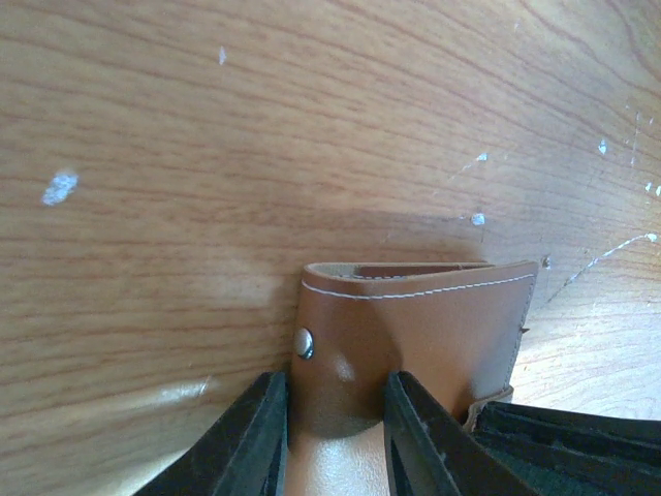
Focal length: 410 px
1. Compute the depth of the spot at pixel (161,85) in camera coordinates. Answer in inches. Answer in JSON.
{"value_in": 2.6}
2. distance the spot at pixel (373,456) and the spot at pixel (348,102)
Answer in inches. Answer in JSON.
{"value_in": 3.2}
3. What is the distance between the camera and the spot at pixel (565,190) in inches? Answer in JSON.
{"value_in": 5.4}
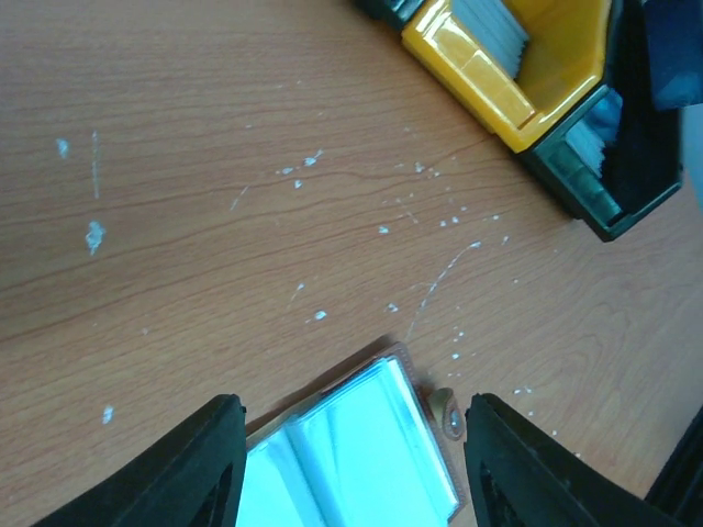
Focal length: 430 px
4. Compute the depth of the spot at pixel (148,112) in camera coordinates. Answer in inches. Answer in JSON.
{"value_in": 7.7}
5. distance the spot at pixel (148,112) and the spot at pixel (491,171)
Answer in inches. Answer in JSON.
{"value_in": 9.5}
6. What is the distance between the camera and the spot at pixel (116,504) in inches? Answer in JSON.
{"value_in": 2.1}
